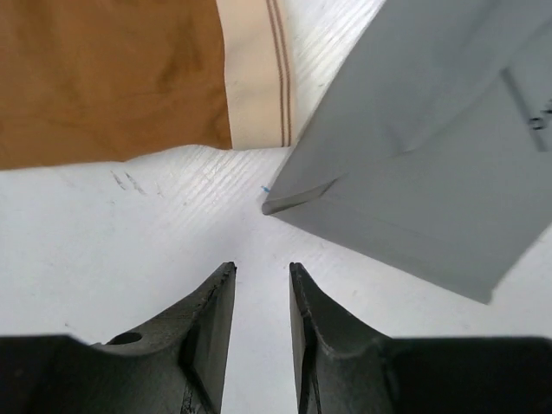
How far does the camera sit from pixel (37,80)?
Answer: The depth is 21.1 centimetres.
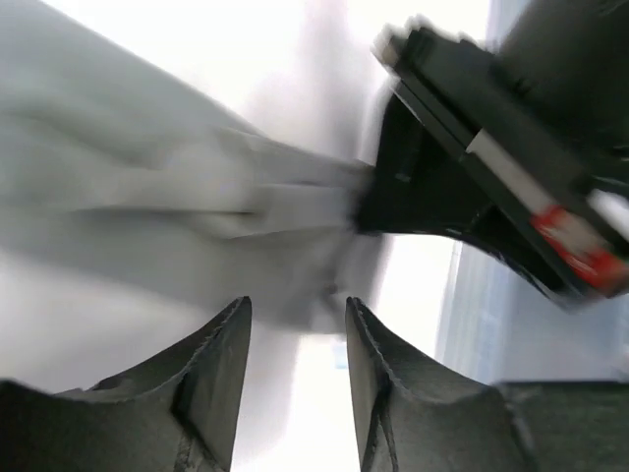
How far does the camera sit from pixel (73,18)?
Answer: The depth is 12.3 centimetres.
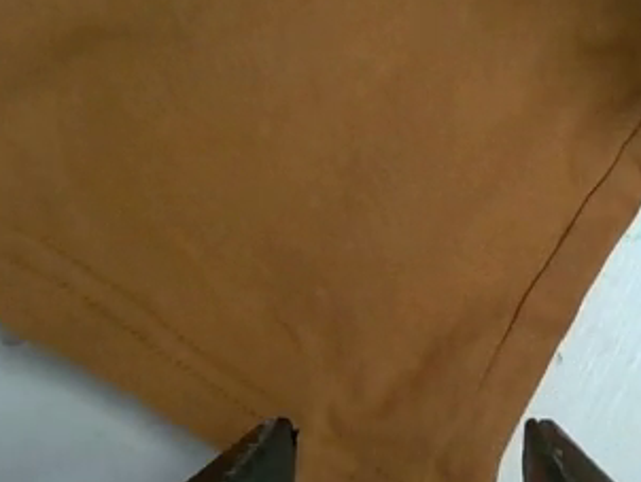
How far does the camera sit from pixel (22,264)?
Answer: The depth is 15.5 centimetres.
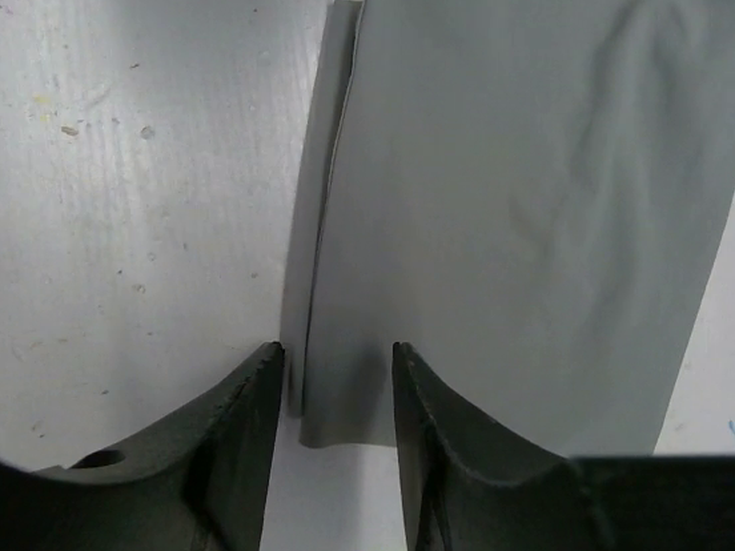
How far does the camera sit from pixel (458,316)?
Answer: The depth is 17.0 centimetres.
